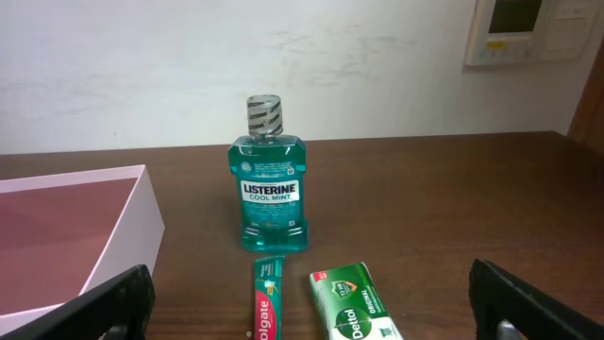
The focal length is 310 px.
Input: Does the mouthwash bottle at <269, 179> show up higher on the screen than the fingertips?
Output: yes
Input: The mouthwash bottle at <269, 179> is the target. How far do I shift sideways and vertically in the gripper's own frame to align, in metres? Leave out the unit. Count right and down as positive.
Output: [-0.031, 0.068]
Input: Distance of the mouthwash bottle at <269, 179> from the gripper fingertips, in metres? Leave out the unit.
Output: 0.218
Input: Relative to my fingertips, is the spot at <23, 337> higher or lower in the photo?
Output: lower
